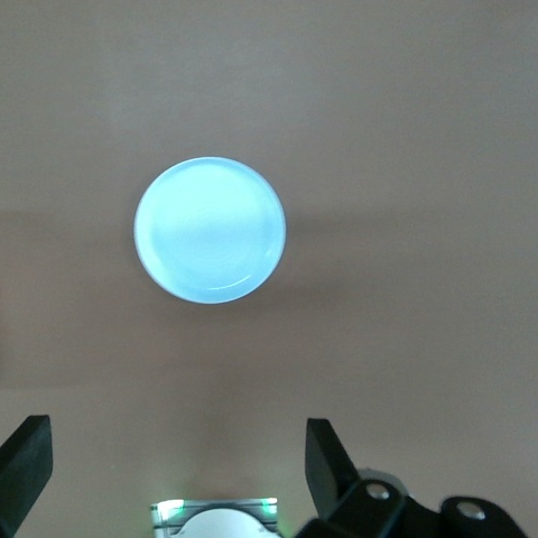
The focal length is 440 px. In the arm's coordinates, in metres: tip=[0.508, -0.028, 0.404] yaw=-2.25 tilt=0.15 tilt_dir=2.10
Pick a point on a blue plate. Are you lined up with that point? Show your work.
Blue plate: pixel (210, 229)
Going straight down, the gripper lands at: (217, 236)
Offset right in the image ≈ -0.010 m
Offset up in the image ≈ 0.010 m
Image right, in the arm's axes = (cos(yaw), sin(yaw)) = (cos(-2.25), sin(-2.25)) = (-0.628, -0.778)
Image up, in the arm's axes = (-sin(yaw), cos(yaw)) = (0.778, -0.628)
Move = offset right × image right + offset up × image up = -0.010 × (-0.628, -0.778) + 0.010 × (0.778, -0.628) = (0.014, 0.002) m
Goal = tip + move = (0.508, -0.028) + (0.014, 0.002) = (0.522, -0.026) m
Length of the move = √(0.014² + 0.002²) = 0.014 m
Lined up (within 0.02 m)? 0.014 < 0.02, so yes
